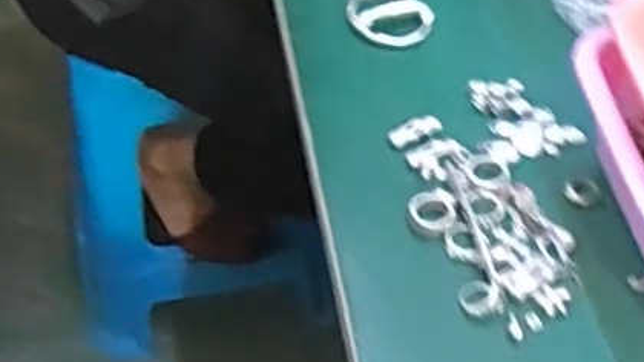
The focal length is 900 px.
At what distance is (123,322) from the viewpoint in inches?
50.05

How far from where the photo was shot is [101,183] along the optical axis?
1152 mm

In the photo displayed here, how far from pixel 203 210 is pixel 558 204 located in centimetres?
68.6

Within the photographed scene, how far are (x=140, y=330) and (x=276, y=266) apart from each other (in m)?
0.23

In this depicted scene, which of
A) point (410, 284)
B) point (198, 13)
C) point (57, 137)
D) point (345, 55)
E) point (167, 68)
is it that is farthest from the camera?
point (57, 137)

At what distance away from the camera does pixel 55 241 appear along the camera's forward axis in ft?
4.62

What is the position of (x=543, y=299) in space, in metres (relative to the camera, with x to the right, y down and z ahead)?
(0.119, 0.064, 0.485)

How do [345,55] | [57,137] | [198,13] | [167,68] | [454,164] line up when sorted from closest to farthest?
[454,164] < [345,55] < [198,13] < [167,68] < [57,137]

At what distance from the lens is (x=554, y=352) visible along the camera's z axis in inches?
18.48

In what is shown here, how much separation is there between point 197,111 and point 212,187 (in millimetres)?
134

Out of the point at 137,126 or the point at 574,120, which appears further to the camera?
the point at 137,126

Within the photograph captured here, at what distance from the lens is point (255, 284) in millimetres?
1236

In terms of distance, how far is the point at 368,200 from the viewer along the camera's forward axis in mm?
546

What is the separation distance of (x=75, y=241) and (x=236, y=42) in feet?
1.97

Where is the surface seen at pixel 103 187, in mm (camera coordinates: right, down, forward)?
(-285, 9, 1159)

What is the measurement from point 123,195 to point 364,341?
29.57 inches

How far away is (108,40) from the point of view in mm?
944

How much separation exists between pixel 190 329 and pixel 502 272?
83.6cm

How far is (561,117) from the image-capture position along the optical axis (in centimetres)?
59.6

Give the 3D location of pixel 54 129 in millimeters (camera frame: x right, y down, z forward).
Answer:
(-429, -83, 1426)

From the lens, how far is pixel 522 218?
1.732 ft

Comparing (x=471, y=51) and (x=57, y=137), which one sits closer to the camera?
(x=471, y=51)
